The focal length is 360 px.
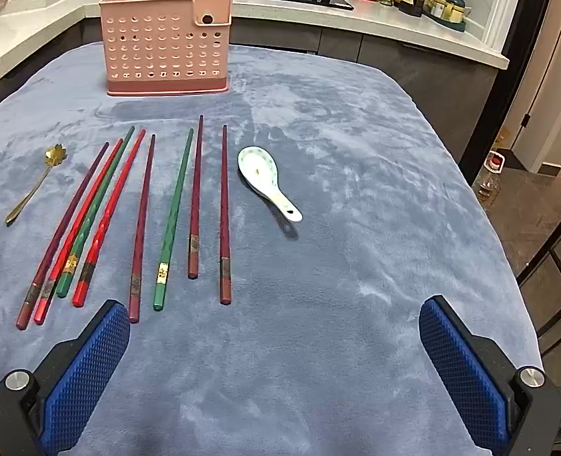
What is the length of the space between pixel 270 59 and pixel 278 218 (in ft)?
1.36

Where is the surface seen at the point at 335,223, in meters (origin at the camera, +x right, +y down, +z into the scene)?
(0.050, -0.004, 0.326)

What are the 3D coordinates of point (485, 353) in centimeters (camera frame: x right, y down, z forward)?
(5.3, 3.4, 7.9)

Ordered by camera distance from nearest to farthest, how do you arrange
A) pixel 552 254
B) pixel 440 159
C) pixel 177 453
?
pixel 177 453
pixel 440 159
pixel 552 254

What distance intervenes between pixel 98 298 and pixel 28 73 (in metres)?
0.63

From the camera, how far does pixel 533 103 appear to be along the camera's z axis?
195.5 centimetres

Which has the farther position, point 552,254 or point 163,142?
point 552,254

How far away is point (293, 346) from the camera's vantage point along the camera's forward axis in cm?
23.9

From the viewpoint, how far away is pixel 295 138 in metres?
0.42

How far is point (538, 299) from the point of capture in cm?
125.9

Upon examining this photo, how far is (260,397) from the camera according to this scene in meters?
0.21

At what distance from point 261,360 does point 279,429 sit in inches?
1.98

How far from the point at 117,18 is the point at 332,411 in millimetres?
502

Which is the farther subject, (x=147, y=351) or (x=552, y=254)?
(x=552, y=254)

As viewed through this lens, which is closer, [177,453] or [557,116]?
[177,453]

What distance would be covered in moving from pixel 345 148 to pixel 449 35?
2.920ft

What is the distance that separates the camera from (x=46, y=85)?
0.48 metres

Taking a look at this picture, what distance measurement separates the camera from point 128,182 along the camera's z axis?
335mm

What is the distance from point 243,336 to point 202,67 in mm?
383

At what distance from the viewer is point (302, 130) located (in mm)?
428

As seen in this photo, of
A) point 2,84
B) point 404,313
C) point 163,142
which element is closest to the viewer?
point 404,313

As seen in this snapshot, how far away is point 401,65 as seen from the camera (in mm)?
959

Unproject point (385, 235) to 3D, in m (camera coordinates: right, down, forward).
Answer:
(0.096, 0.008, 0.322)
